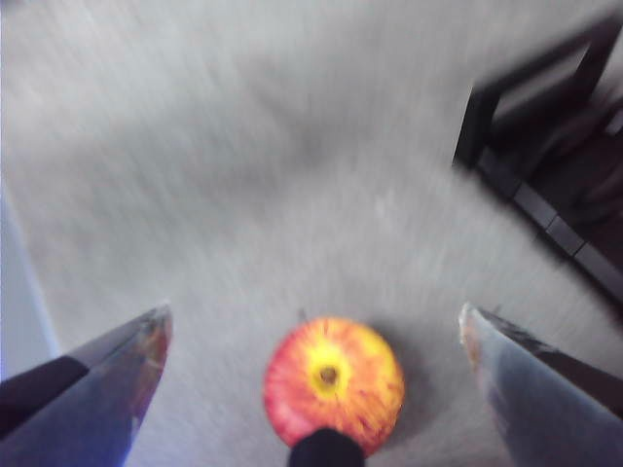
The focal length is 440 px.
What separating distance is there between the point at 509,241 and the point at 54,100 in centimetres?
39.9

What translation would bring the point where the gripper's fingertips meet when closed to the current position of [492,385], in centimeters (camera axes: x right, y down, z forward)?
(4.5, 1.4, -1.8)

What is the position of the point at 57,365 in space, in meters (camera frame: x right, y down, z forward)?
(-0.054, 0.027, 0.091)

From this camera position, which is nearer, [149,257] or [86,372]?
[86,372]

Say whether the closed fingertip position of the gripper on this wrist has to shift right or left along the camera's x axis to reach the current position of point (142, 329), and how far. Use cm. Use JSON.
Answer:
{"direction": "left", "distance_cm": 4.4}

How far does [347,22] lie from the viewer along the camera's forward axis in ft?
1.305

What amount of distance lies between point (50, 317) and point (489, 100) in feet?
1.046

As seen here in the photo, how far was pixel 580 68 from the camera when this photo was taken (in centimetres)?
28.4

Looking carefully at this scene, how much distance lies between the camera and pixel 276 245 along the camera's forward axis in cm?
30.7

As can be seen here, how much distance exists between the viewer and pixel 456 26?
1.243 ft

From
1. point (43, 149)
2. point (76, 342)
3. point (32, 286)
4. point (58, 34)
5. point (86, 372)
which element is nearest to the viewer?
point (86, 372)

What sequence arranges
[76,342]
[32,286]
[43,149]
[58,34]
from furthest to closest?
[58,34] → [43,149] → [32,286] → [76,342]

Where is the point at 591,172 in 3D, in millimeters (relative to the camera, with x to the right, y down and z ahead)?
(175, -39, 284)

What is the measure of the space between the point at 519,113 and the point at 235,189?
203 mm

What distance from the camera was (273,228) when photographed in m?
0.314

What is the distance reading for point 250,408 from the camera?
0.863 ft

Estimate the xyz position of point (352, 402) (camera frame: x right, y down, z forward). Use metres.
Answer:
(0.015, 0.077, 0.200)

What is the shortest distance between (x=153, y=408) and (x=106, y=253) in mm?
119

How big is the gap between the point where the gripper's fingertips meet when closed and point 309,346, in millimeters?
90

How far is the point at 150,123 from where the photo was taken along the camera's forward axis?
0.372 meters

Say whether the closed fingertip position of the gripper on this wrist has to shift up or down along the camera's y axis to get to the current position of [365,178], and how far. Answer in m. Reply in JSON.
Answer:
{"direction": "up", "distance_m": 0.066}

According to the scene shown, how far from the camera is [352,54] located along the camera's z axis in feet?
1.243

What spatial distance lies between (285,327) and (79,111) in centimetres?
27.5

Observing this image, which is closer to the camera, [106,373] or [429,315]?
[106,373]

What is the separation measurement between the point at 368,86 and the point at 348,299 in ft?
0.597

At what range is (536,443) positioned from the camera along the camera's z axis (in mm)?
98

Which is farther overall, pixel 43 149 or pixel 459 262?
pixel 43 149
